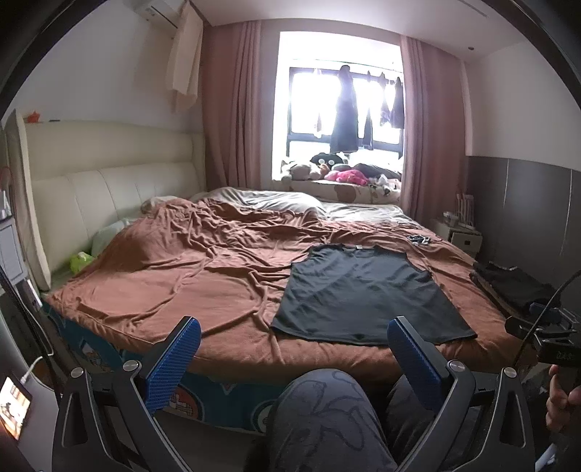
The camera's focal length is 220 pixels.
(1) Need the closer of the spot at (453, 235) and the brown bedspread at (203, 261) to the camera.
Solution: the brown bedspread at (203, 261)
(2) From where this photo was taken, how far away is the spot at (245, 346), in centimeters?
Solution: 40 centimeters
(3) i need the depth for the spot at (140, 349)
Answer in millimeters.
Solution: 347 millimeters
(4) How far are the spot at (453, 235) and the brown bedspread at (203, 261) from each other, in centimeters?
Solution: 180 centimeters
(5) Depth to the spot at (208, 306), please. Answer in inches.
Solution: 20 inches
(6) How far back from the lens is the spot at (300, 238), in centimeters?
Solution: 101 centimeters
